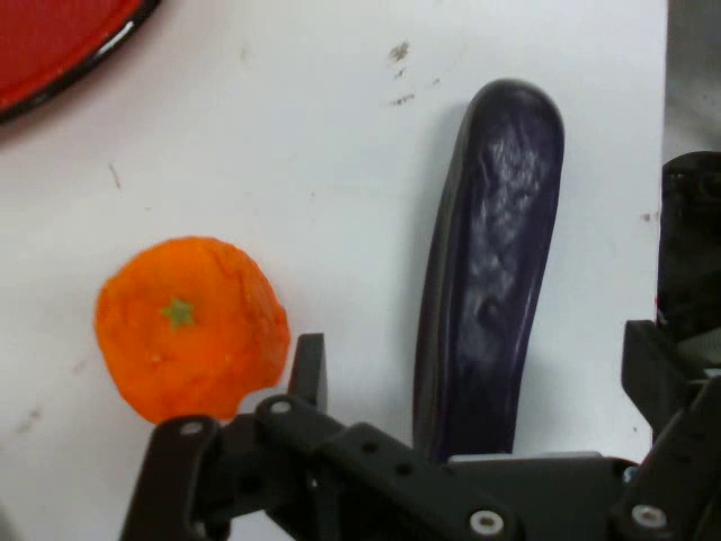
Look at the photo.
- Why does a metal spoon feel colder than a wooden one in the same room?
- Metal conducts heat away from your hand faster than wood does, so it feels colder even at the same temperature.
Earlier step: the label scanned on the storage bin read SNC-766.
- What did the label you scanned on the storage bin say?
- SNC-766
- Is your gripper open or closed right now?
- It's open.
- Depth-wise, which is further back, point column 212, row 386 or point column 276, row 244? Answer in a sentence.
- Between point column 212, row 386 and point column 276, row 244, the greater distance from the camera belongs to point column 276, row 244.
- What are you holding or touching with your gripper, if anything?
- I don't appear to be holding anything, though the fingers are close to the objects on the table.
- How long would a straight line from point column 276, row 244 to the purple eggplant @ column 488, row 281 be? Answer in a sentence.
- In the real scene, point column 276, row 244 and the purple eggplant @ column 488, row 281 are separated by 3.2 in, point to point.
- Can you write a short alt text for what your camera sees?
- A robot gripper hovers over a white table with an orange fruit, a long purple eggplant and the edge of a red dish.
